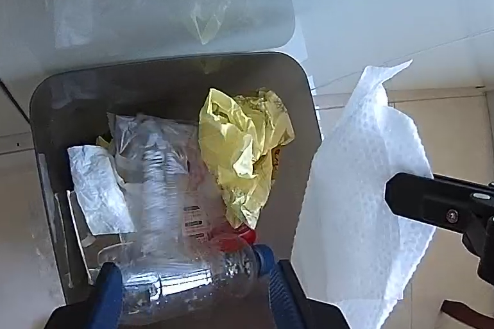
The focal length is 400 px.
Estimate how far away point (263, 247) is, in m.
0.35
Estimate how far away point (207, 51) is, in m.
0.27
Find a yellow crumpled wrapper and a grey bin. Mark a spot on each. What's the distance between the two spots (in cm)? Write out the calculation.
Yellow crumpled wrapper: pixel (244, 145), depth ≈ 28.7 cm
Grey bin: pixel (45, 119), depth ≈ 25.1 cm
Gap in the image plane ≈ 13.7 cm
Depth gap = 28.7 - 25.1 = 3.6 cm
Straight-line distance = √(gap in the image plane² + depth gap²) = √(13.7² + 3.6²) = 14.2 cm
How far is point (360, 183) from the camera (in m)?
0.17
